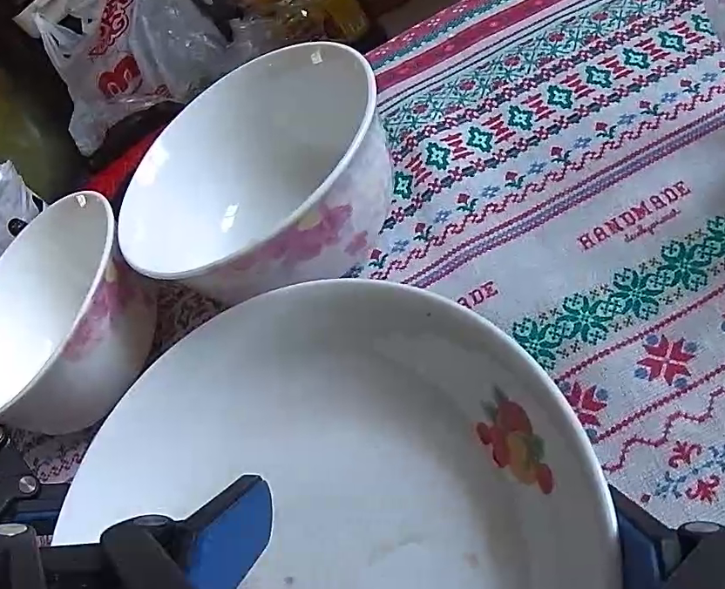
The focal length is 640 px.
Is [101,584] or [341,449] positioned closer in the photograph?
[101,584]

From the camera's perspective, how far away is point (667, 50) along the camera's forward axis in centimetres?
22.0

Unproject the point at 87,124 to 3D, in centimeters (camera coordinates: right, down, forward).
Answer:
(-57.1, -35.5, 122.9)

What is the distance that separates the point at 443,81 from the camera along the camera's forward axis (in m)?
0.267

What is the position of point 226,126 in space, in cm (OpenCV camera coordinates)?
(-5.6, -6.9, 25.8)

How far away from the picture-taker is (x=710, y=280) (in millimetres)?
166

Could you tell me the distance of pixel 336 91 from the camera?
0.230 meters

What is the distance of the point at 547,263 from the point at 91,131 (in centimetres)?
124.9

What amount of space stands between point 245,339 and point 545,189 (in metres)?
0.110

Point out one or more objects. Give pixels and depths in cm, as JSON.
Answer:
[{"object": "red fruit motif", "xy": [515, 441], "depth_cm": 13.8}]

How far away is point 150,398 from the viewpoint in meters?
0.191

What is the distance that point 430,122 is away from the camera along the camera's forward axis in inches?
9.98

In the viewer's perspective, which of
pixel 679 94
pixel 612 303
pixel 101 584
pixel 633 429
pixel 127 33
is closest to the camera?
pixel 101 584

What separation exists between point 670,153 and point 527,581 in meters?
0.144

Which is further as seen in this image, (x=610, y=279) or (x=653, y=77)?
(x=653, y=77)

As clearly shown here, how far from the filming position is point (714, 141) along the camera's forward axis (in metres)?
0.188

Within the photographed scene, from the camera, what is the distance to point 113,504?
17.9cm

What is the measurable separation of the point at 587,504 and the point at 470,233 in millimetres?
118
